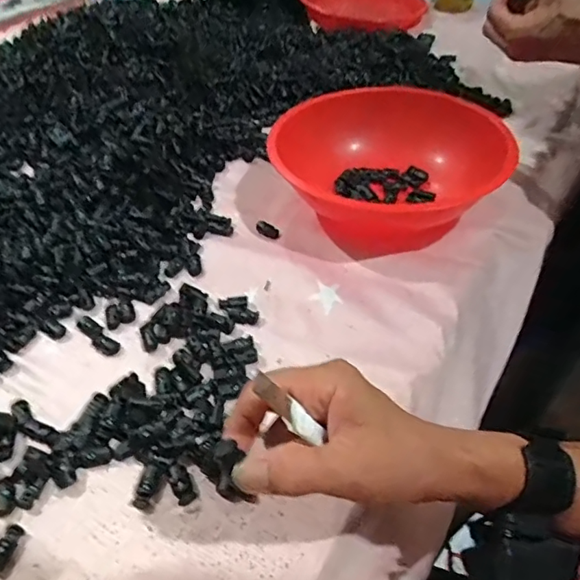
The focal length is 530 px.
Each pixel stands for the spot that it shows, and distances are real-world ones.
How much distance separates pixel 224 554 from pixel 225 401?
113 mm

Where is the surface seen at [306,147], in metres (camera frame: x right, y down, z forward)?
(0.018, -0.151, 0.563)

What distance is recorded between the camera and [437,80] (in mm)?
743

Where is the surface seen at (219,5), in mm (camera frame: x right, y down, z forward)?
(-137, -549, 1026)

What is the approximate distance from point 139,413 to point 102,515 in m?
0.071

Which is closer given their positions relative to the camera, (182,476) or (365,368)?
(182,476)

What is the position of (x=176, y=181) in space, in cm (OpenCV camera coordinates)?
(-12.9, -12.4, 60.5)

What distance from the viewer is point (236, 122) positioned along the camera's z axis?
72.6cm

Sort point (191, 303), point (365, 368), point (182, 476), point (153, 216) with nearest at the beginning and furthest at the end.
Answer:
point (182, 476)
point (365, 368)
point (191, 303)
point (153, 216)

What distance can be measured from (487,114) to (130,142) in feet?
1.291

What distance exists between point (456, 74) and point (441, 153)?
318 millimetres

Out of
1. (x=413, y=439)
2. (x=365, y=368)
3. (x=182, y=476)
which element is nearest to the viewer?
(x=413, y=439)

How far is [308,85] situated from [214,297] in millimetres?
397

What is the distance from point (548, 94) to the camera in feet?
2.587

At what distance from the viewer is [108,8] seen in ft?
2.541

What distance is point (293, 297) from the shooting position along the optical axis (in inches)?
19.38

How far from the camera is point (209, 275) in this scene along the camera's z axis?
0.518 m

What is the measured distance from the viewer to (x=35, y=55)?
0.752 meters

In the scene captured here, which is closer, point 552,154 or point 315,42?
point 552,154

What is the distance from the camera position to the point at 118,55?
71.2cm

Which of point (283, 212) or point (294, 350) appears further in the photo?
point (283, 212)

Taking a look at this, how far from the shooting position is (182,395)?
0.414m

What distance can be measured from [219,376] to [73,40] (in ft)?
1.900
